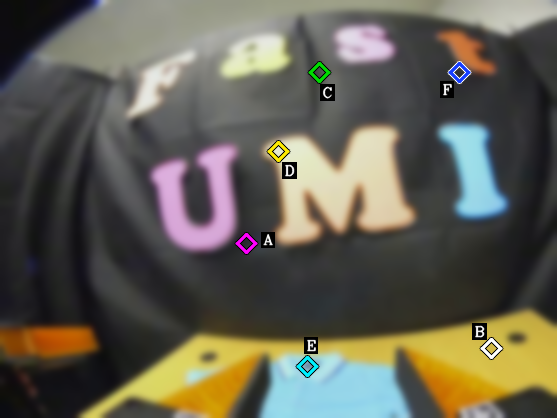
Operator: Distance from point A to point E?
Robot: Around 40cm
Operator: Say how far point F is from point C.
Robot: Around 47cm
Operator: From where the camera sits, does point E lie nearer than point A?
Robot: Yes
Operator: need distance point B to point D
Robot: Around 80cm
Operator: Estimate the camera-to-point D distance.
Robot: Around 67cm
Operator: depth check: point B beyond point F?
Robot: No
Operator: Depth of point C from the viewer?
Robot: Around 68cm
